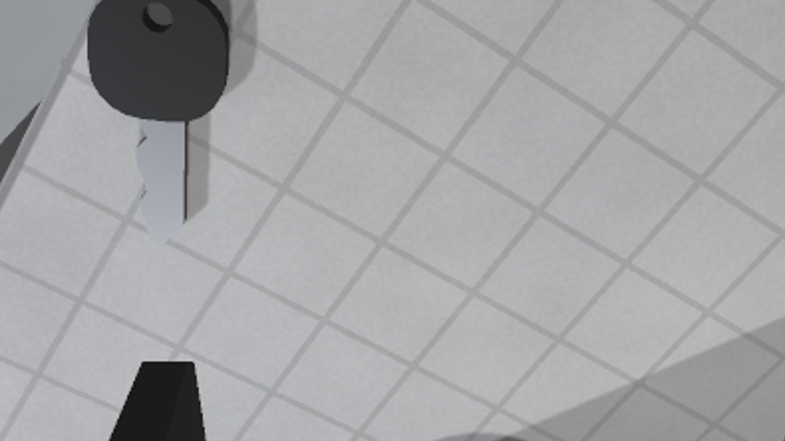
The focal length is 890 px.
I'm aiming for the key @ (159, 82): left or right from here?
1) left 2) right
1) left
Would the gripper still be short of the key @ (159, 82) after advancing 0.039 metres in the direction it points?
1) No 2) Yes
2) Yes
